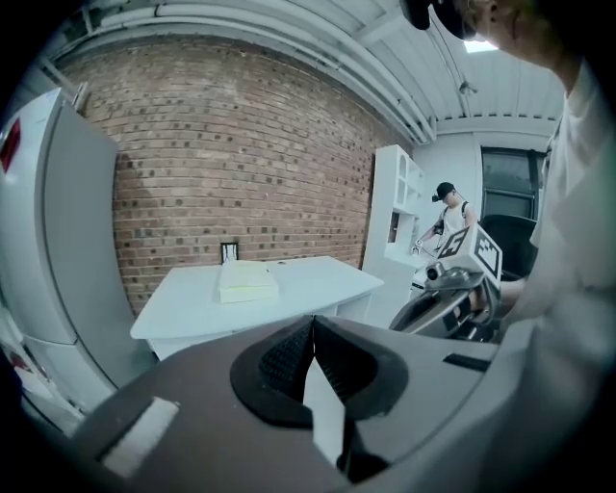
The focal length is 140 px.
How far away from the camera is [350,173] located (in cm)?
132.2

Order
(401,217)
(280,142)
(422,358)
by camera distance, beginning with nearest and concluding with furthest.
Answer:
(422,358) < (280,142) < (401,217)

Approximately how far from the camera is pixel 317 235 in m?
1.26

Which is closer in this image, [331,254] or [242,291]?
[242,291]

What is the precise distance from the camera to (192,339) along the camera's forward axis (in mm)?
374

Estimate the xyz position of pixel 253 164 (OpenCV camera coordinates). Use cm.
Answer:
(-37.7, -53.4, 86.2)

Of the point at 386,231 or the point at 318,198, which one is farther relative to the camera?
the point at 386,231

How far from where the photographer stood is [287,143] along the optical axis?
942mm

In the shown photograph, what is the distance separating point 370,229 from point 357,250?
0.28 m

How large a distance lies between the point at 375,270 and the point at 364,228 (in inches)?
18.94

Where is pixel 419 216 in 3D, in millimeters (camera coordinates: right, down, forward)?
(1546, -402, 1776)

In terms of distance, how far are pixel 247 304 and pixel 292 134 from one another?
1.15m

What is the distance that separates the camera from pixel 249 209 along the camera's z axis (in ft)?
3.02

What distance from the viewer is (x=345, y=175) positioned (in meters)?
1.29

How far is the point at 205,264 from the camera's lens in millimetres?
831

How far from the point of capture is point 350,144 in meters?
1.25

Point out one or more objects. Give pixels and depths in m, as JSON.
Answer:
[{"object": "folder", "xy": [247, 280], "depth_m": 0.589}]

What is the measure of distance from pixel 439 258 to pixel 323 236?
1137 mm
